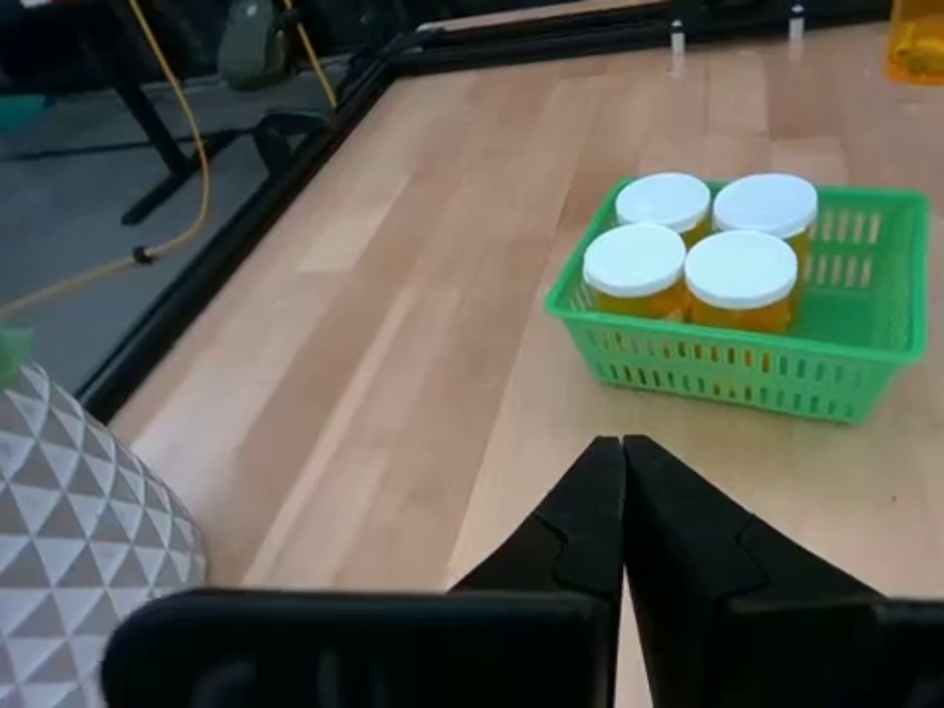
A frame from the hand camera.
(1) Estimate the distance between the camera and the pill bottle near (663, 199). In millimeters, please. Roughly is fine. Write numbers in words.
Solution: Three hundred eight millimetres
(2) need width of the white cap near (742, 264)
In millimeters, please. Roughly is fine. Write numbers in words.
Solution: Forty-four millimetres
